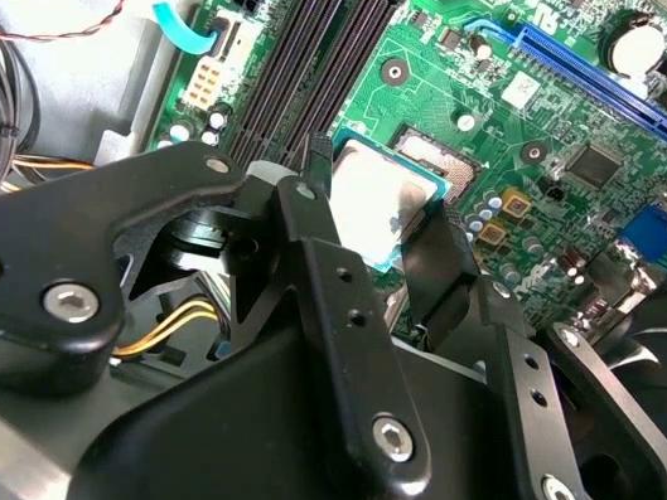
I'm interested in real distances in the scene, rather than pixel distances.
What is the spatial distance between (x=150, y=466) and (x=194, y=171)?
6.0 centimetres

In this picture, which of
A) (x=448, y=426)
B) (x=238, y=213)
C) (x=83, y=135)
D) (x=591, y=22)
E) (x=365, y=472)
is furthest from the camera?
(x=83, y=135)

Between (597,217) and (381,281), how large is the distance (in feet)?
0.37

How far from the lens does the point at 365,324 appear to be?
0.08 metres

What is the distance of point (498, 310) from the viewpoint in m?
0.11

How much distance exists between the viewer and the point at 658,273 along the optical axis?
0.756 ft

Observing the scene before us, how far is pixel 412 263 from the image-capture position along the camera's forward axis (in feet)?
0.49

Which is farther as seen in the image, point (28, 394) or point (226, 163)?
point (226, 163)

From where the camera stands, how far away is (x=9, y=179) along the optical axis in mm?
211

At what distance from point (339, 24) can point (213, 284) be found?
0.14 m

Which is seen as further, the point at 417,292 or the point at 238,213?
the point at 417,292

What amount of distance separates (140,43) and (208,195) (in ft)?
0.49

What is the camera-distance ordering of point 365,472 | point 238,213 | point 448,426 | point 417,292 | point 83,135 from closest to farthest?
point 365,472
point 448,426
point 238,213
point 417,292
point 83,135

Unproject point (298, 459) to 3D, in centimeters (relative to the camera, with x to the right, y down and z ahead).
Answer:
(-0.4, 2.6, 6.4)

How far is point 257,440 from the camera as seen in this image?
0.209 ft

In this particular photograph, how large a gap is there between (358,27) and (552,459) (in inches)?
6.52

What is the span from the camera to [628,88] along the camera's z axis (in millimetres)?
202

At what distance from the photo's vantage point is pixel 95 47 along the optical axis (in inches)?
8.43

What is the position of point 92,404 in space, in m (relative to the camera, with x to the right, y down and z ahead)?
(-0.031, 0.020, 0.065)

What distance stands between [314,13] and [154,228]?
0.13m

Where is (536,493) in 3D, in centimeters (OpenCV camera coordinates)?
(2.8, 3.3, 6.8)

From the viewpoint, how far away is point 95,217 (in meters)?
0.08

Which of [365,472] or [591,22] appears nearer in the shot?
[365,472]
